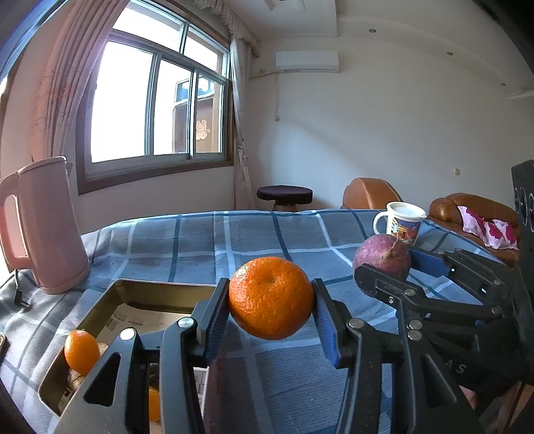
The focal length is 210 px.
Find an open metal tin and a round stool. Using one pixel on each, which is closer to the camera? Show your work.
Open metal tin: at (110, 294), depth: about 18.5 cm
Round stool: at (284, 197), depth: about 211.4 cm
Depths: 18.5 < 211.4
Answer: open metal tin
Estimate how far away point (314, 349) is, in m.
0.184
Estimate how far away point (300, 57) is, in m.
1.833
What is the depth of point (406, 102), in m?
1.759
